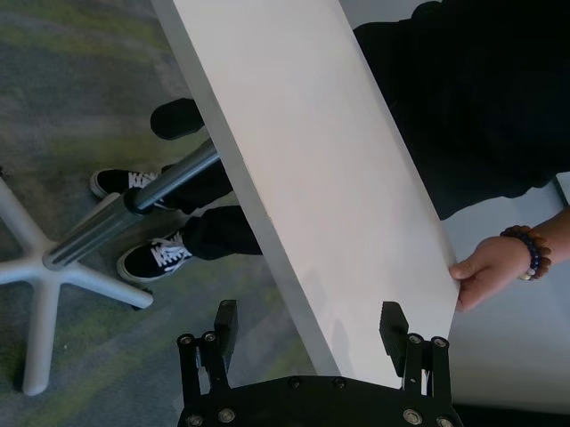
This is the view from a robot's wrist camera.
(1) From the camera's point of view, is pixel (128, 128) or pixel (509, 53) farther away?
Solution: pixel (128, 128)
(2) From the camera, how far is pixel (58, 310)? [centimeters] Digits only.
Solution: 78.7
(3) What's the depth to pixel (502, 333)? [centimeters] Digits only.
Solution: 131.7
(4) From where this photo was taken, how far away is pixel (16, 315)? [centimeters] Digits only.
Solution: 72.6
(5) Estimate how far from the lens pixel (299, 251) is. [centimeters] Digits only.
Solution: 21.3
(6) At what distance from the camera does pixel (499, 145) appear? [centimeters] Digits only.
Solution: 50.1
